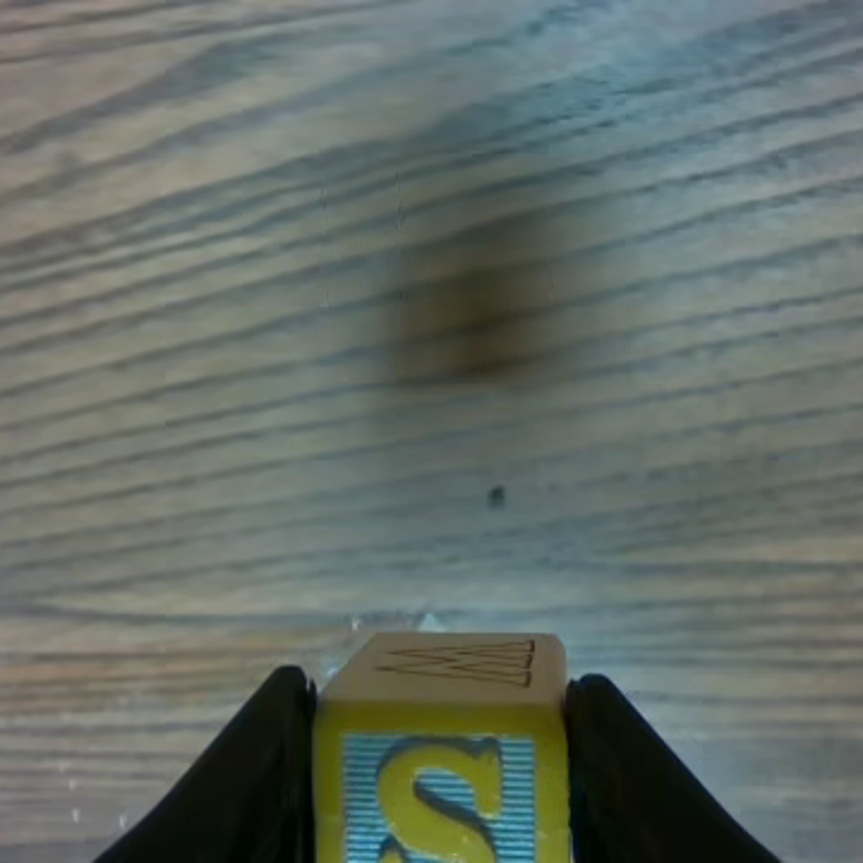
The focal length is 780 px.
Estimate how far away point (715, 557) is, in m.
0.182
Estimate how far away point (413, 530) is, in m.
0.185
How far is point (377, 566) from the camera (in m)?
0.188
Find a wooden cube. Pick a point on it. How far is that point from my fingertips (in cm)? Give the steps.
Where the fingertips would meet: at (463, 713), depth ~ 9.5 cm
Wooden cube: at (437, 727), depth ~ 7.8 cm
Ahead = object depth - fingertip depth = 7.8 - 9.5 = -1.7 cm
Right of the fingertips ~ -0.3 cm
Down from the fingertips ~ -0.5 cm
Total distance = sqrt(ahead**2 + right**2 + down**2) = sqrt((-1.7)**2 + (-0.3)**2 + (-0.5)**2) = 1.8 cm
